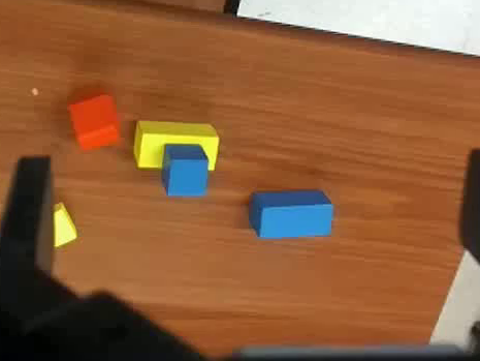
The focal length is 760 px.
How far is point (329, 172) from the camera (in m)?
0.637
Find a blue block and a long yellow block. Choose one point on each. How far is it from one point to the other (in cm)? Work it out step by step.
Blue block: at (286, 213), depth: about 61.7 cm
Long yellow block: at (158, 133), depth: about 57.7 cm
Difference across the image: about 12.5 cm
Depth difference = 61.7 - 57.7 = 4.0 cm
Total distance = sqrt(difference across the image^2 + depth difference^2) = sqrt(12.5^2 + 4.0^2) = 13.1 cm
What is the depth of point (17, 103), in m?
0.584
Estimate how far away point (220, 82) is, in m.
0.596
